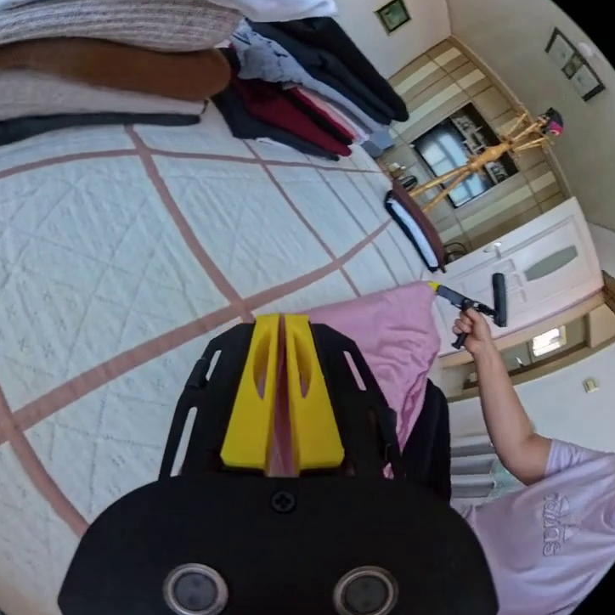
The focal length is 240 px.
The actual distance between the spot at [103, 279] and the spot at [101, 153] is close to 13.7 centimeters.
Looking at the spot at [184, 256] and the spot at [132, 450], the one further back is the spot at [184, 256].
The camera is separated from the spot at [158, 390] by 11.8 centimeters.
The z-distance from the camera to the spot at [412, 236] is 72.9 centimeters.
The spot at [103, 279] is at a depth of 11.7 centimeters.
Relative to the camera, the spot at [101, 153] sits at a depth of 13.7 centimeters.
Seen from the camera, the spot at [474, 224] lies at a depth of 294.5 centimeters.
